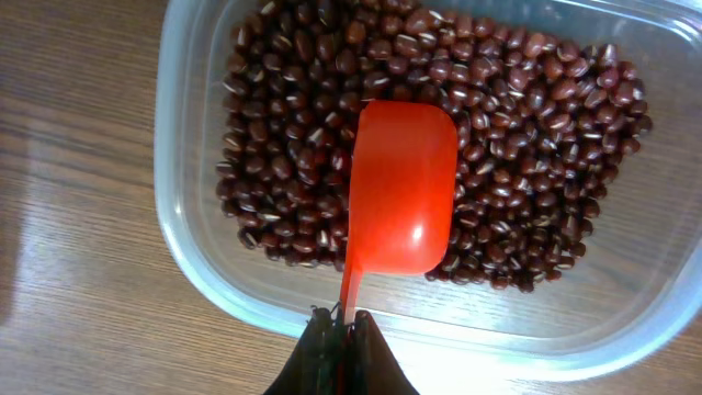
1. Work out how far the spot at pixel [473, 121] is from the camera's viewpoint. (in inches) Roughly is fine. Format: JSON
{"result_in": 6}
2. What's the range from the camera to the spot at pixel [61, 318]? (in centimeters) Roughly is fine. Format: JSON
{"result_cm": 20}
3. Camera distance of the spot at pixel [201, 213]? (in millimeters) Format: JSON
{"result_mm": 180}
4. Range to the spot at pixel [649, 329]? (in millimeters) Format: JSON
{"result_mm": 187}
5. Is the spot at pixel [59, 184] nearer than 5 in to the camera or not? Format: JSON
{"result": false}
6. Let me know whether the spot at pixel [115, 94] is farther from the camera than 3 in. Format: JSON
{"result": true}
